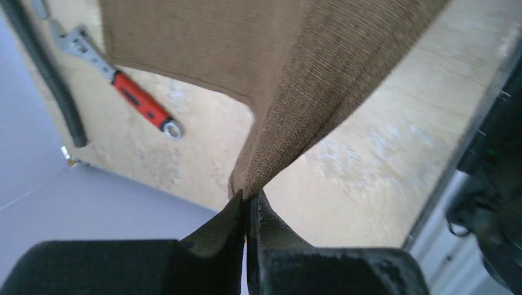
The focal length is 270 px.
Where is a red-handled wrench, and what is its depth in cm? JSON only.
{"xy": [73, 43], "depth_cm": 38.8}
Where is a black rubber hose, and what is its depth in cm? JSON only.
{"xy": [46, 70], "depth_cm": 43.2}
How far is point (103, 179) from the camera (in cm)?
61.7
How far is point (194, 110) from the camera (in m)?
0.384
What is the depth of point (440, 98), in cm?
25.6
